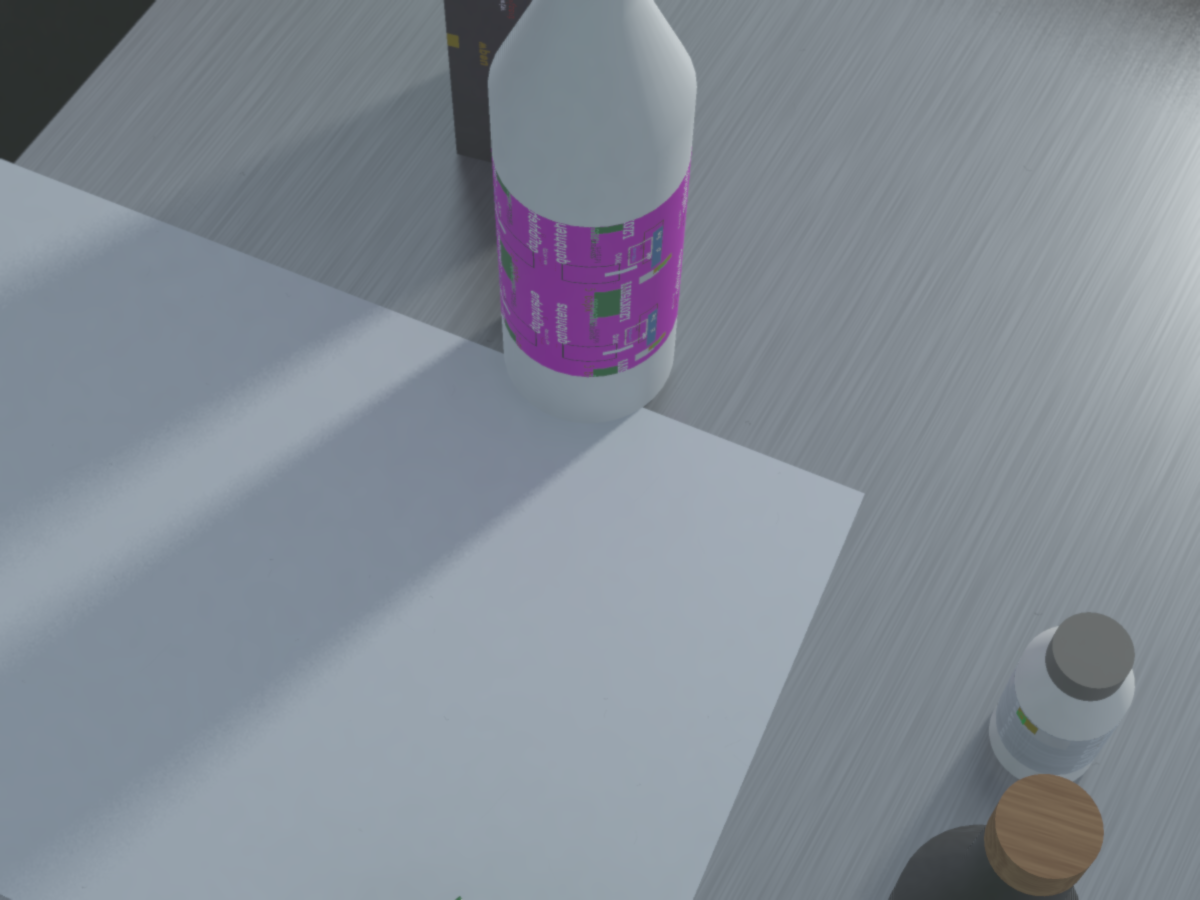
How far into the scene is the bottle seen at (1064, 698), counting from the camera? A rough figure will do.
Around 29 inches.
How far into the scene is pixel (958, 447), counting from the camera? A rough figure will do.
Around 34 inches.
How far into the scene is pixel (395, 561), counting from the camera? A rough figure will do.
Around 33 inches.
